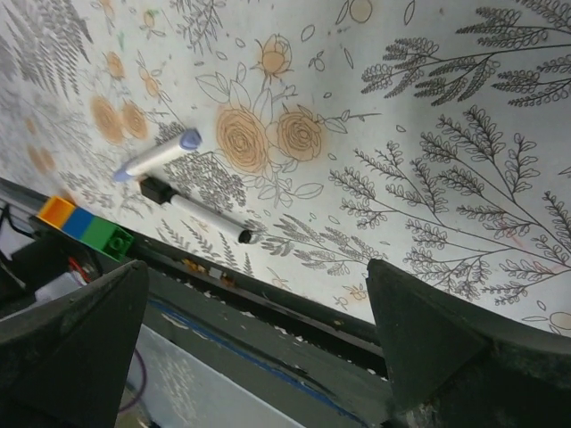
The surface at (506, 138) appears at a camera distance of 14.2 cm.
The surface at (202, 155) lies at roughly 25.0 cm from the camera.
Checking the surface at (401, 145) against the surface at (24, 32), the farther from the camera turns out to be the surface at (24, 32).
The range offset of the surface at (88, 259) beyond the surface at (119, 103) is 20.4 cm.
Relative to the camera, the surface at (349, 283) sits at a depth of 22.7 cm.
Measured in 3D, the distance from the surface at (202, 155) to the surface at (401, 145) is 13.3 cm.
